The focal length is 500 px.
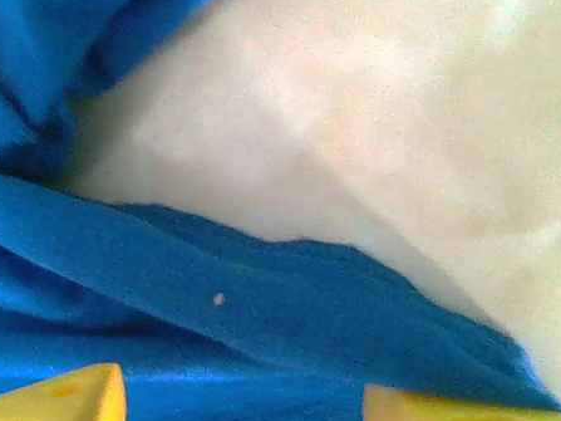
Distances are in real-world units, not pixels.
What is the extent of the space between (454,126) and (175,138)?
0.053 meters

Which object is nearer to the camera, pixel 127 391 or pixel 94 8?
pixel 94 8

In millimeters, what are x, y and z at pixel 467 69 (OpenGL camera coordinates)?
(29, 22, -78)

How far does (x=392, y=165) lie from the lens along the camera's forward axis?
8.5 centimetres

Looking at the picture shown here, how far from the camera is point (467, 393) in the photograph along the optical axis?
7.8cm

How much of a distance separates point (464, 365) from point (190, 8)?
76mm

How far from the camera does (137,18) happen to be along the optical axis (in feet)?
0.291

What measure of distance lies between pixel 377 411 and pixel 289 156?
49 millimetres

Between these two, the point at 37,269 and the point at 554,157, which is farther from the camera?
the point at 37,269

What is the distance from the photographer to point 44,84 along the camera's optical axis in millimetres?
87

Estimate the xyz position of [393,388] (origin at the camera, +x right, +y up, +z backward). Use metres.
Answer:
(0.018, -0.029, -0.081)

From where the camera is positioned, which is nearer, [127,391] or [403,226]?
[403,226]

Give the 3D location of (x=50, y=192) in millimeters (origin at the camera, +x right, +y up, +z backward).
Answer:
(-43, 3, -90)

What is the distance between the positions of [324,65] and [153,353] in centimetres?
6.6

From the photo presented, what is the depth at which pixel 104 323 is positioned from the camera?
0.341ft

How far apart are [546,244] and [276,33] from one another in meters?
0.056

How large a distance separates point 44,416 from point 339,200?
0.192 ft

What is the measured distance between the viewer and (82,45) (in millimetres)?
87

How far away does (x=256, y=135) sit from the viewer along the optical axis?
0.093 meters

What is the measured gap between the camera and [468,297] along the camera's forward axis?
0.284 feet

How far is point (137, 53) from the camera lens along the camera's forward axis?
0.304ft
